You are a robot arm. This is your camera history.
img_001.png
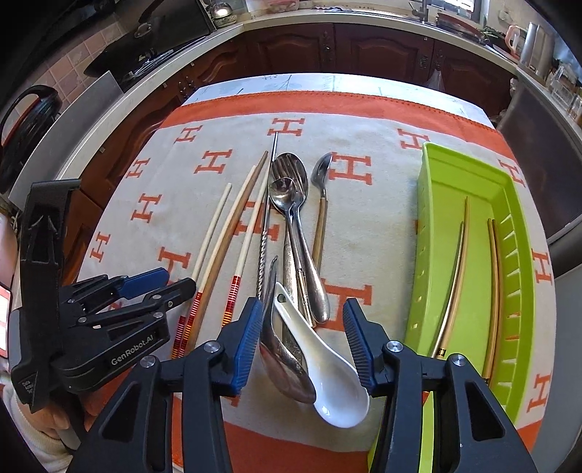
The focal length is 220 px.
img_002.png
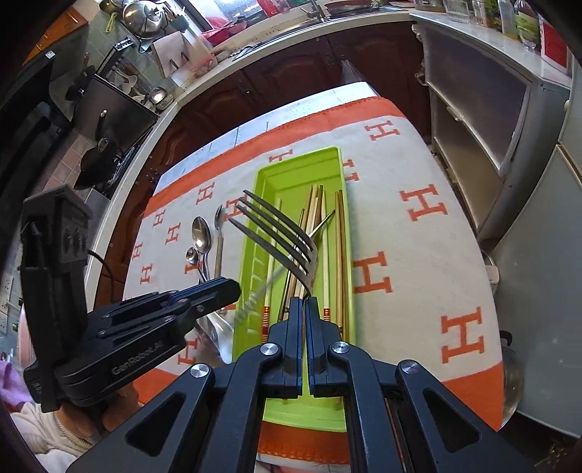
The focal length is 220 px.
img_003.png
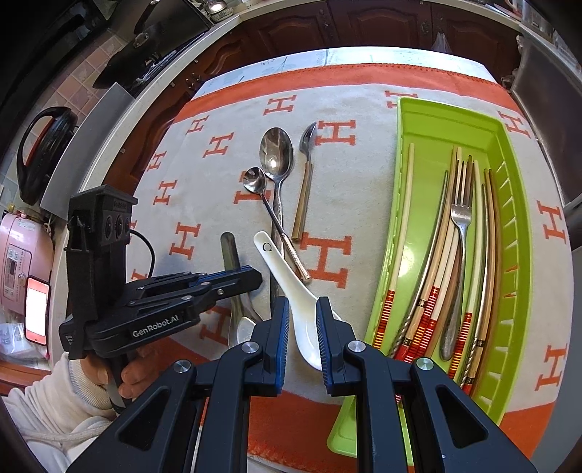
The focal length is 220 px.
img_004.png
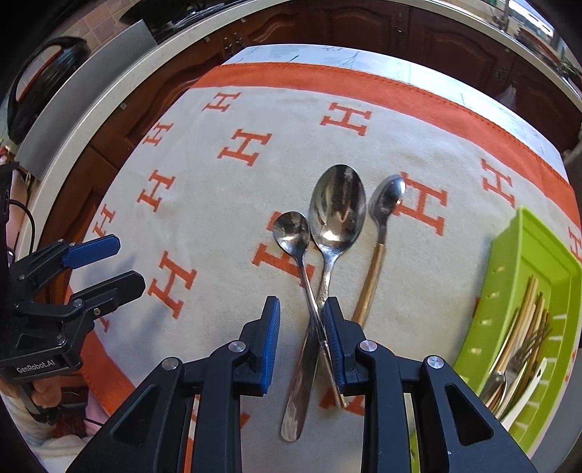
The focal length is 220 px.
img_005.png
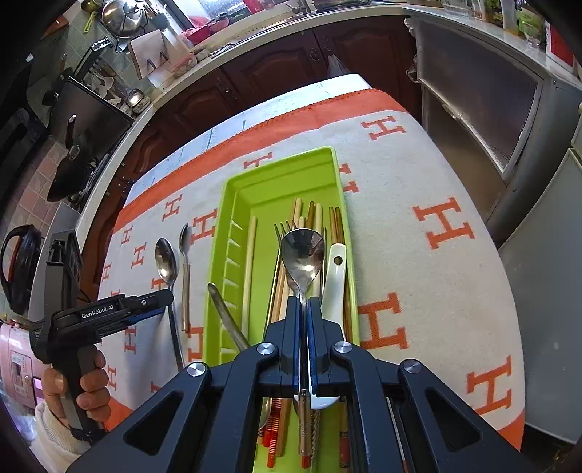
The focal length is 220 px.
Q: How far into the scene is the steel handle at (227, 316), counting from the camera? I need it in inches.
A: About 6.6 inches
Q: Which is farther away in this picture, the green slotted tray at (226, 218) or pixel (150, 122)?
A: Pixel (150, 122)
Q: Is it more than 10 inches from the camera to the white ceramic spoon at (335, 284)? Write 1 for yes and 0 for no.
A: 0
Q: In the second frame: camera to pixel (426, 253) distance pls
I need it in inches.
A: About 8.0 inches
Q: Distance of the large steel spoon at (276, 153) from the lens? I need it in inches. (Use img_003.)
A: About 8.7 inches
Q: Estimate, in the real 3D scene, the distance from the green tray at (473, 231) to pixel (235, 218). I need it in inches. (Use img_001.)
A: About 9.6 inches
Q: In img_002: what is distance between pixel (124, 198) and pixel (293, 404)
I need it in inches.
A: About 28.6 inches
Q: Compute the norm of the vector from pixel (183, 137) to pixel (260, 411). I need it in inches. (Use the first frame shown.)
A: About 15.3 inches
